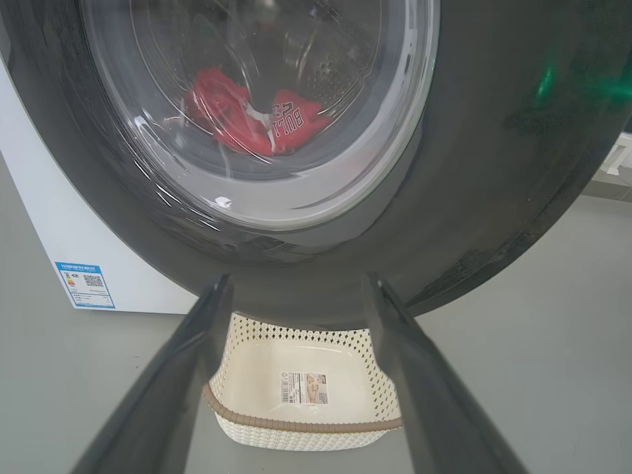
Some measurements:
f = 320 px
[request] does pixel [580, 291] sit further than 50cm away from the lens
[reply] yes
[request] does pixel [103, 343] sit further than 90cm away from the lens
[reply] no
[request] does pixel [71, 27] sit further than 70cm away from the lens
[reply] no
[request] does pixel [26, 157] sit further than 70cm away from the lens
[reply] no
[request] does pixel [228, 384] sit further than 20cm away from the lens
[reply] yes
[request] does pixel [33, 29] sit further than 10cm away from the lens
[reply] yes
